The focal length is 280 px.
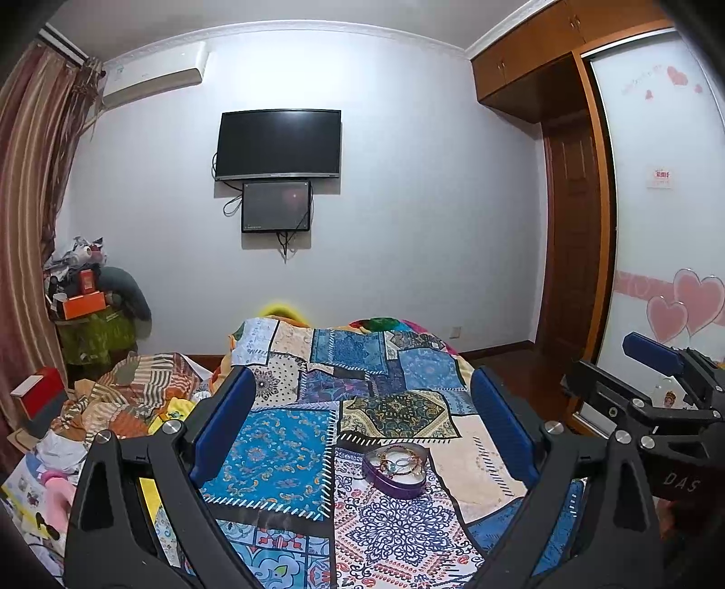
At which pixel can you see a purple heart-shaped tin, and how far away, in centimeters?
[395,471], 33.9 centimeters

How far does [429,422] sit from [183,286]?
1.57 metres

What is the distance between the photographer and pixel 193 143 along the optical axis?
1292mm

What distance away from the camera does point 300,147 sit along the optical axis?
1.40 meters

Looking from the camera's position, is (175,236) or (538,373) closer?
(175,236)

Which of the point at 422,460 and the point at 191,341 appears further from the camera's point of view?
the point at 191,341

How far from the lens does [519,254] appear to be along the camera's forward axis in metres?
1.97

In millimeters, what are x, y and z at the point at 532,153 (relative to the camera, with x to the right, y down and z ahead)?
(1440, -1178, 1837)

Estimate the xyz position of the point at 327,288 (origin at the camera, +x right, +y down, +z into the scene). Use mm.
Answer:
(-217, -20, 1672)

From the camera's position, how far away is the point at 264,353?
2.592 feet

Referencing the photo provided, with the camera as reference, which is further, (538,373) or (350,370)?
(538,373)

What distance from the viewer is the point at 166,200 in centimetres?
132.0

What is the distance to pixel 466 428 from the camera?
1.583 feet

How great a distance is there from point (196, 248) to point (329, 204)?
33.11 inches

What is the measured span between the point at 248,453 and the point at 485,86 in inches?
93.94

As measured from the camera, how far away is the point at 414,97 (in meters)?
1.54

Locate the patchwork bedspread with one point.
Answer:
(280, 453)

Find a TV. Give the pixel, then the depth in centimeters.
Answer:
(278,143), 136.2 centimeters

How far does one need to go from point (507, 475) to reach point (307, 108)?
1.81 meters

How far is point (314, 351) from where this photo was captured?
0.90m
